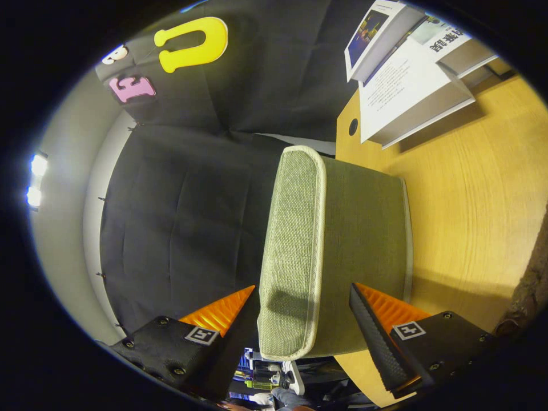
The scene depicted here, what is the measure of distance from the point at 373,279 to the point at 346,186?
0.416ft

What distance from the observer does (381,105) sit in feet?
0.576

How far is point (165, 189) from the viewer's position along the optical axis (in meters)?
0.948

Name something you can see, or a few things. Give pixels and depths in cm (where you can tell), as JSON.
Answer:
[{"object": "storage box", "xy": [333, 245], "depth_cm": 17.6}, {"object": "wooden table", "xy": [475, 205]}]

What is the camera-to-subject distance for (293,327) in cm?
13.2

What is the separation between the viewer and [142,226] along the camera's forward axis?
0.916m

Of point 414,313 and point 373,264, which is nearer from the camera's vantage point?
point 414,313

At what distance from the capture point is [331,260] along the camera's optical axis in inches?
6.68

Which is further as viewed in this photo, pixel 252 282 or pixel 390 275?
pixel 252 282

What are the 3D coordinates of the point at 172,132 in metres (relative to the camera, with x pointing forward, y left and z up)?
(0.962, 0.649, 0.514)

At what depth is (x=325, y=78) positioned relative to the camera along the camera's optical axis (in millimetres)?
450

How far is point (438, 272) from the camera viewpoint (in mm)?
128

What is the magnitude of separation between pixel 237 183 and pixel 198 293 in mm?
708

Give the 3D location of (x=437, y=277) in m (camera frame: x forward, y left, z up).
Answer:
(0.127, -0.169, -0.088)

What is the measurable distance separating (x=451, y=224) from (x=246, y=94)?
0.790 metres

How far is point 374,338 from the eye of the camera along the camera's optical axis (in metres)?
0.063

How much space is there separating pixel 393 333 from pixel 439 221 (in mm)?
165

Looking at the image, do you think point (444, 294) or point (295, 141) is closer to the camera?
point (444, 294)
